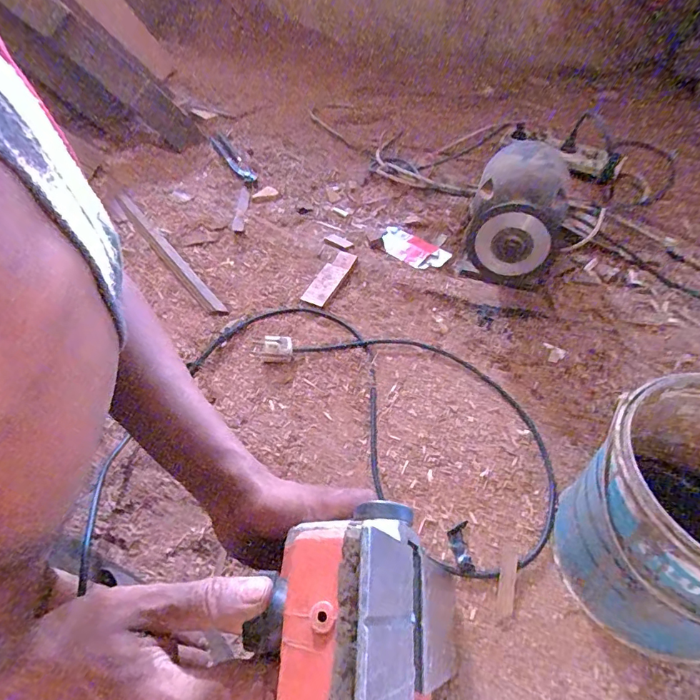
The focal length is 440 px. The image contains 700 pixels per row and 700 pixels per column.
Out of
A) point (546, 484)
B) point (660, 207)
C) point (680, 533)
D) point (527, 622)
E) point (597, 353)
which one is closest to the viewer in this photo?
point (680, 533)

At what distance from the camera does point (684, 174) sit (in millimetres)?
932

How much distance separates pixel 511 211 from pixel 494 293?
17.9 centimetres

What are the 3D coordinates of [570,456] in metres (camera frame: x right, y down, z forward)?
(0.269, 0.130, 0.542)

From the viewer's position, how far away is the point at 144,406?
331 mm

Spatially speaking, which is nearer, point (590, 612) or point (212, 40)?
point (590, 612)

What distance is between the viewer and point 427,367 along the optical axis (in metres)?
0.638

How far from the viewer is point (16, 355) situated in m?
0.125

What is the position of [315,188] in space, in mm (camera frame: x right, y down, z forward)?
(-76, -355, 974)

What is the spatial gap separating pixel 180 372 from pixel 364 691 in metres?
0.261

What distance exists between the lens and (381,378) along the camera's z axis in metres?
0.619

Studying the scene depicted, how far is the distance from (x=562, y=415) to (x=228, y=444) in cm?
44.8

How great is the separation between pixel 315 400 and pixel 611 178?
84.7cm

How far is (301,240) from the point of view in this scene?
0.832m

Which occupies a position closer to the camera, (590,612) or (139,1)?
(590,612)

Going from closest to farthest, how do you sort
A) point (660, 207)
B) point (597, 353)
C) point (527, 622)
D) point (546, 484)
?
1. point (527, 622)
2. point (546, 484)
3. point (597, 353)
4. point (660, 207)

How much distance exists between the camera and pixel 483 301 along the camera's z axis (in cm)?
72.9

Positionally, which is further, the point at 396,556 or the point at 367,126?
the point at 367,126

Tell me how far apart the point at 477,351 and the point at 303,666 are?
0.528 metres

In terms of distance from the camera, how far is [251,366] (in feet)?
2.066

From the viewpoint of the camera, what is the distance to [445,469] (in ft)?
1.716

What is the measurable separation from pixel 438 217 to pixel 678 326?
1.443 ft

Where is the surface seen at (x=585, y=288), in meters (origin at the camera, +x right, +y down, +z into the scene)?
(0.396, -0.103, 0.747)
